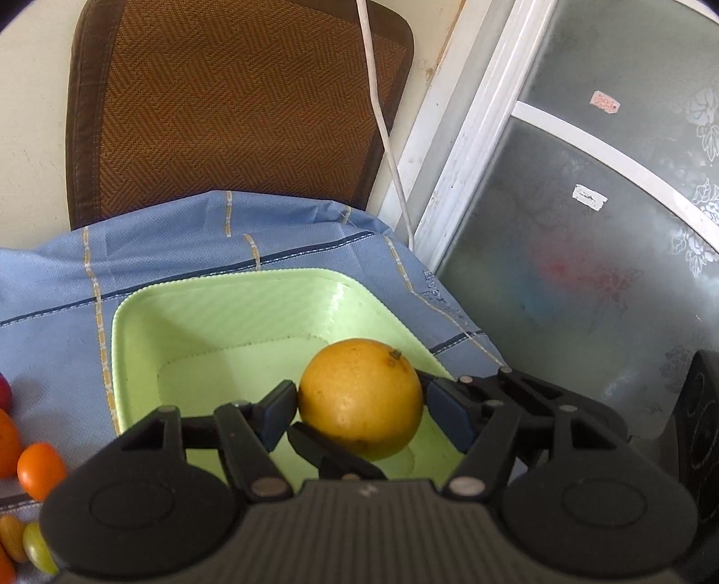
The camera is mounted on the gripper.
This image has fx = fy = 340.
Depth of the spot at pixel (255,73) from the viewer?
24.2 cm.
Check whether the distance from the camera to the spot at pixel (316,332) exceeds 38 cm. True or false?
False.
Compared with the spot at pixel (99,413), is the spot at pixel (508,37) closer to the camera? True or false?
False.
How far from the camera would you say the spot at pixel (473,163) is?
38.1 cm.
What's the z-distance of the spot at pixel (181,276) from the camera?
26.5 cm.
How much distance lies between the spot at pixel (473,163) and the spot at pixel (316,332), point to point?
29.4 cm.
